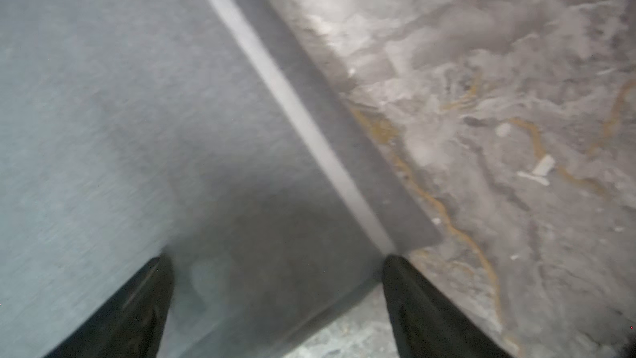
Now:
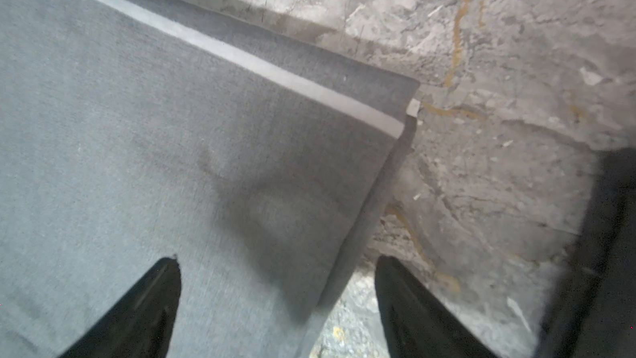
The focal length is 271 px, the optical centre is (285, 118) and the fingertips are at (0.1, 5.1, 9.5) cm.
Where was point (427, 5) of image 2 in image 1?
[601, 61]
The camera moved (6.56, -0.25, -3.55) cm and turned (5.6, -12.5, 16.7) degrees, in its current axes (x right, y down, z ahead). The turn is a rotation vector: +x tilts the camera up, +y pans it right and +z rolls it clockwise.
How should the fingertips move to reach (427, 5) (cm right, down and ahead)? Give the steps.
In image 1: (601, 61)
Lens distortion: small
Corrected for the turn = (601, 61) rotated by (-5.6, 12.5, -16.7) degrees = (730, -52)
Parallax in x = 730 - 427 = 303 px
Pixels from centre = 730 - 285 = 445 px
Depth = (focal length * move right - pixels from centre * move ahead) / parallax = (271 * 6.56 - 445 * (-3.55)) / 303 = (1777.76 - (-1579.75)) / 303 = 3357.51 / 303 = 11.1 cm
Right of the camera: about 5.9 cm
Down from the camera: about -4.4 cm
From the fingertips = (right, down, depth) - fingertips = (5.9, -4.4, 11.1) - (0.1, 5.1, 9.5) = (5.8, -9.5, 1.6) cm
If I closed now, would that point be between the fingertips? no
